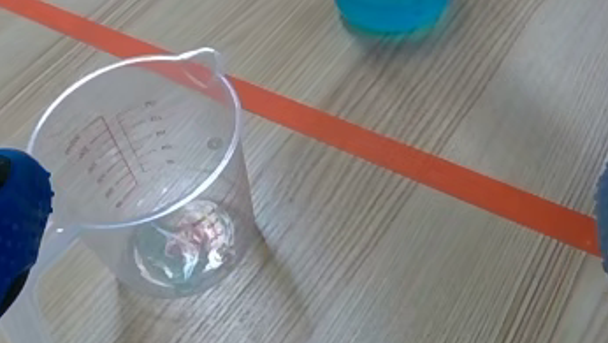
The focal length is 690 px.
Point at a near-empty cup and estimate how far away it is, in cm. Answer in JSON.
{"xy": [144, 176], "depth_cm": 36.3}
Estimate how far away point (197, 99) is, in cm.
32.8
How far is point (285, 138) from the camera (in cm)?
39.5
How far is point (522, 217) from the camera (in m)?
0.336
